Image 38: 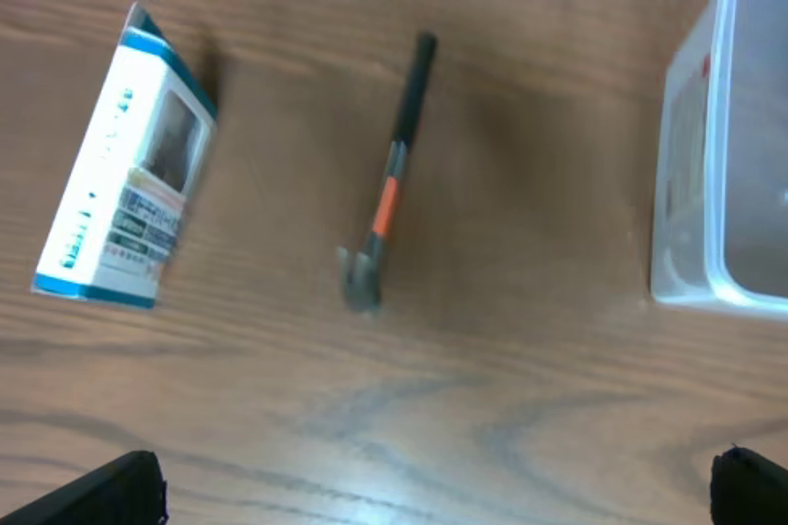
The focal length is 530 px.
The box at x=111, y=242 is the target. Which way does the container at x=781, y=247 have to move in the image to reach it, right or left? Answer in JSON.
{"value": "left"}

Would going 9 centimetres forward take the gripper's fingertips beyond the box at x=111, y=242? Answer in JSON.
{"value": false}

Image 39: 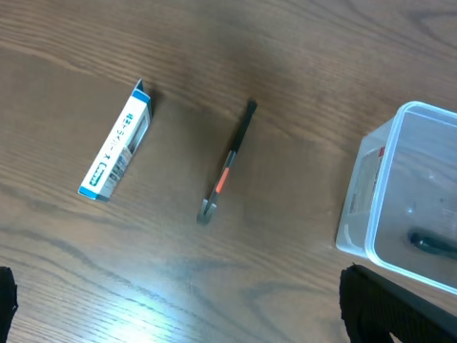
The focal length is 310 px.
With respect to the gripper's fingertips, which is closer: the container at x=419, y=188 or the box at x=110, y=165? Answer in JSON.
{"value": "box"}

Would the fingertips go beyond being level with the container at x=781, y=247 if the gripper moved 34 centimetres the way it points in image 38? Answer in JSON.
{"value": true}

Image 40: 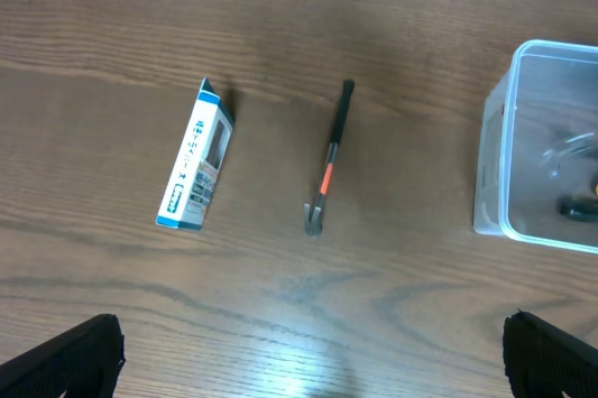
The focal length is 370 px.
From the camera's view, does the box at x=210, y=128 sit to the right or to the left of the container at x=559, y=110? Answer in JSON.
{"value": "left"}

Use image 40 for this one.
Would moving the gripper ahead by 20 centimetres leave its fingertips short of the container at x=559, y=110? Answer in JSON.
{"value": true}

